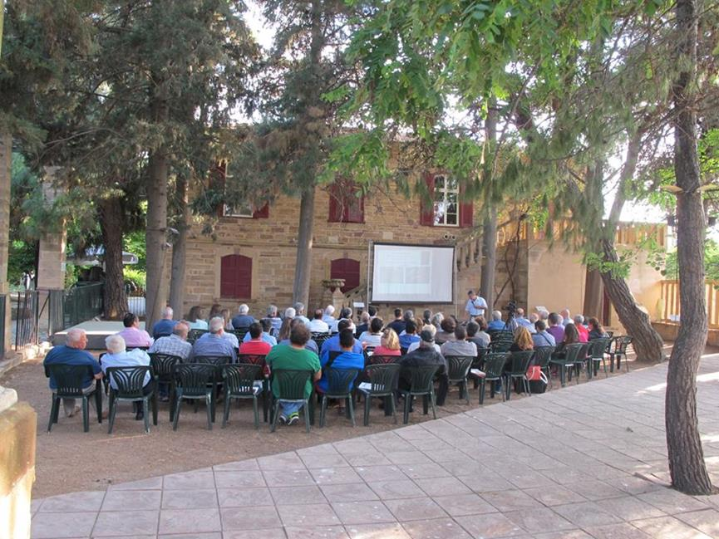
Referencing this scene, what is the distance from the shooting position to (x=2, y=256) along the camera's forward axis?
1118cm

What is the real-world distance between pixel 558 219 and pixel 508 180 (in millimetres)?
1561

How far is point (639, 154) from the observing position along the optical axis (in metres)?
7.61

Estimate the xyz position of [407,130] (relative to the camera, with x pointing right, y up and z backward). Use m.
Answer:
(0.96, 2.78, -12.82)

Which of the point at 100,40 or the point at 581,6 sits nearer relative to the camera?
the point at 581,6

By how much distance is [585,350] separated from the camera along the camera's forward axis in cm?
1034

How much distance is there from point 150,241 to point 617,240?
13.7m

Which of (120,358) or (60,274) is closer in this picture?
(120,358)

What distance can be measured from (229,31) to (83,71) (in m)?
3.15

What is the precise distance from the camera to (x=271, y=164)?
15484 millimetres

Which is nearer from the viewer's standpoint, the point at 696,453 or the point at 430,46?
the point at 696,453

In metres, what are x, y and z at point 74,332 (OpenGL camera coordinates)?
(-3.02, -0.67, -6.80)

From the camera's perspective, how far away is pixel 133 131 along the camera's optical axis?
11992mm

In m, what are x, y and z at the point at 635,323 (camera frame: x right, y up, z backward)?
(5.86, -1.15, -13.61)

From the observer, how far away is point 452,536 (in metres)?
4.07

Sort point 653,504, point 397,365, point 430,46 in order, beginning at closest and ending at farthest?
1. point 653,504
2. point 430,46
3. point 397,365

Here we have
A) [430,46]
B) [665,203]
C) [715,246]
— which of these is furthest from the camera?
[715,246]

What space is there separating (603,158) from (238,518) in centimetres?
508

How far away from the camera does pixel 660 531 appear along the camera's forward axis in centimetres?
420

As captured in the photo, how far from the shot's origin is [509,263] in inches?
888

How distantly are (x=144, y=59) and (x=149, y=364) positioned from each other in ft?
24.7

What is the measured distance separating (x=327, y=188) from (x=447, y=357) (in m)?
11.9

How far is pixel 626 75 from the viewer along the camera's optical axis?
5758 millimetres
